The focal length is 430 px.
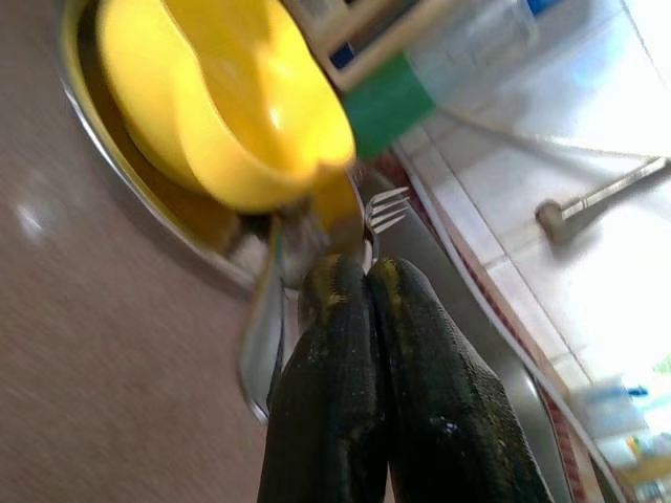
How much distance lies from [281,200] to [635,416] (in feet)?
1.88

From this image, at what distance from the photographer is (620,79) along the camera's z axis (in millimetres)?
463

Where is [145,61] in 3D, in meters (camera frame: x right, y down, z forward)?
(-0.061, -0.060, 0.130)

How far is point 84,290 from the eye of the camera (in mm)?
123

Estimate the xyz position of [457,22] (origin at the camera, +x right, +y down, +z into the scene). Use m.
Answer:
(0.089, -0.177, 0.319)

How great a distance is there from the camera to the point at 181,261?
15.7 centimetres

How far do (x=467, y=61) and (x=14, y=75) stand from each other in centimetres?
29.5

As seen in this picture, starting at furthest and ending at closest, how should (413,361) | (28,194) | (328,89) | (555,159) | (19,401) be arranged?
(555,159)
(328,89)
(28,194)
(19,401)
(413,361)

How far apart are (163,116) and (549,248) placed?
0.54 metres

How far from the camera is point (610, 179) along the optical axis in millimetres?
501

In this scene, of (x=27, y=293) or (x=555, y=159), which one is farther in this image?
(x=555, y=159)

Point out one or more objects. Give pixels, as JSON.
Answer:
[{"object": "fork", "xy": [388, 208]}]

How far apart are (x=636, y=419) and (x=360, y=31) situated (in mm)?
555

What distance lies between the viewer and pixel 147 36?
12.7cm

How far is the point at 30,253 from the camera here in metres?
0.12

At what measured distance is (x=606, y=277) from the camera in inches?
22.02

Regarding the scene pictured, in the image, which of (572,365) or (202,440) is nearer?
(202,440)

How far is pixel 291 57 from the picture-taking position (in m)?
0.23
